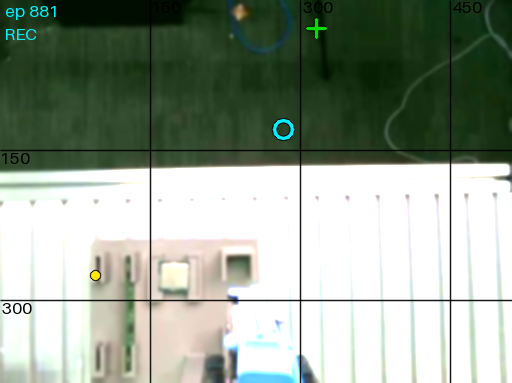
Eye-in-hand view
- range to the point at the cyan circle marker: 133.7 centimetres
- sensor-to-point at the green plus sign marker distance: 138.1 centimetres
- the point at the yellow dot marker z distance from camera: 43.5 centimetres
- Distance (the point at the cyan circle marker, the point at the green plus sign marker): 38.2 centimetres
